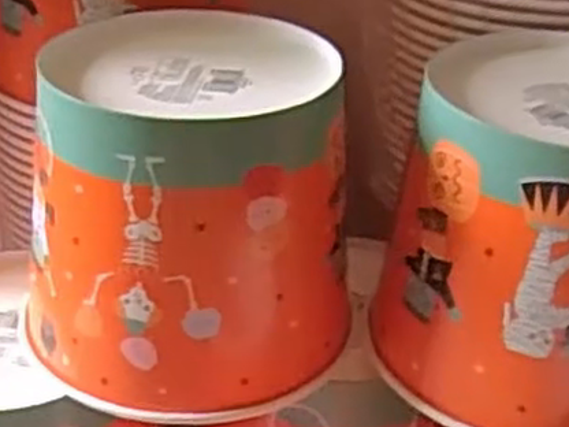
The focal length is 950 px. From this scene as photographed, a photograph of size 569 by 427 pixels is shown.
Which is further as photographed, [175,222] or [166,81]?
[166,81]

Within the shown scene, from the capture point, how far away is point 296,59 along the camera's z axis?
43.9cm

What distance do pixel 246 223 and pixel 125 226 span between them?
4.9 centimetres

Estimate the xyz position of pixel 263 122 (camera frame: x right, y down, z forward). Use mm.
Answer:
(-9, -37, 391)

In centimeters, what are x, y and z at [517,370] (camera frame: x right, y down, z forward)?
(9.7, 6.5, 39.6)

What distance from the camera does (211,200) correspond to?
1.234 ft

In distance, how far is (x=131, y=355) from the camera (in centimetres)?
40.2

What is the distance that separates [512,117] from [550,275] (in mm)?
70

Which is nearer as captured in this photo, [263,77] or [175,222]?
[175,222]

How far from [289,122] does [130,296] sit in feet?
0.319

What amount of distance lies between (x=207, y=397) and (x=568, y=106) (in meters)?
0.202

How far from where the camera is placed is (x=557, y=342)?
0.386 meters

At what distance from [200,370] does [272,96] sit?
0.121m

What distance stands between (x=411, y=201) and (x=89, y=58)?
0.527 feet

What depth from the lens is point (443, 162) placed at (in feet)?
1.283

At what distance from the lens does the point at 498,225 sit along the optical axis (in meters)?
0.376

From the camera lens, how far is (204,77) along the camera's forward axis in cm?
42.6

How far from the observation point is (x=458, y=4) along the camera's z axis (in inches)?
19.40

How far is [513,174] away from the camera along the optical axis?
0.367 metres

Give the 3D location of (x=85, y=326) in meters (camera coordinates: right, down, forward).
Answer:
(-0.085, 0.048, 0.410)
